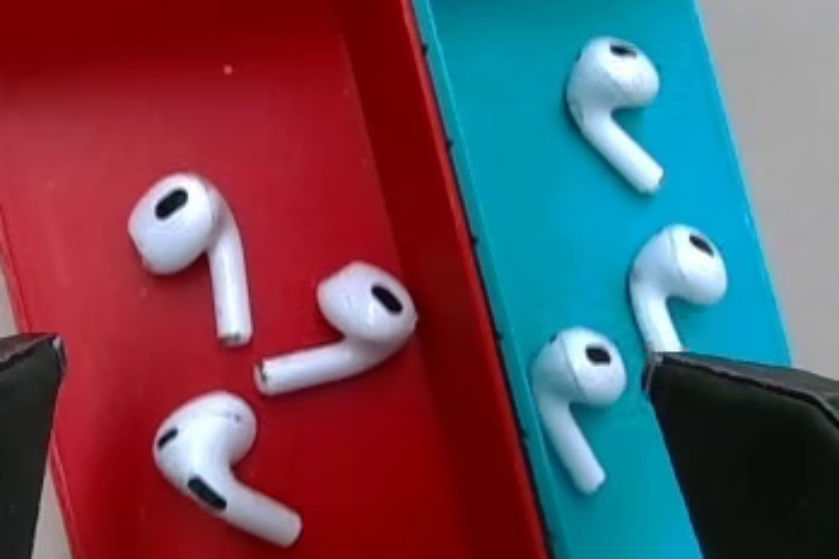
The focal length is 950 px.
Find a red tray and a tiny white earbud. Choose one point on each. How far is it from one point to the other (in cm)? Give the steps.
Red tray: pixel (247, 59), depth ≈ 17.8 cm
Tiny white earbud: pixel (177, 222), depth ≈ 16.0 cm
Gap across the image ≈ 3.4 cm
Depth gap = 17.8 - 16.0 = 1.8 cm
Total distance = sqrt(gap across the image^2 + depth gap^2) = sqrt(3.4^2 + 1.8^2) = 3.8 cm
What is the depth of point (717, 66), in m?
0.198
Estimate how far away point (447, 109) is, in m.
0.153
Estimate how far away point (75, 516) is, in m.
0.165
